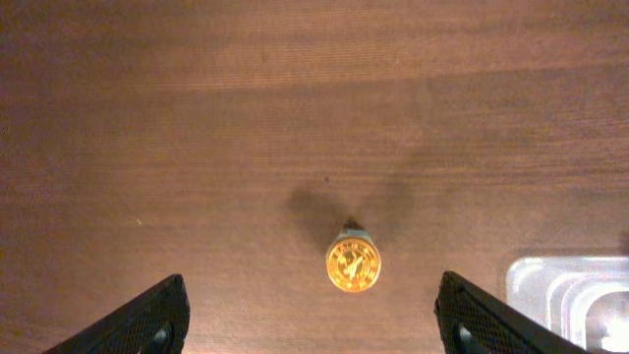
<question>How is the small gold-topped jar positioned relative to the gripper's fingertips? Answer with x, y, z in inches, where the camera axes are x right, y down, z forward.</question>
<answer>(1.2, 1.2, 5.3)</answer>
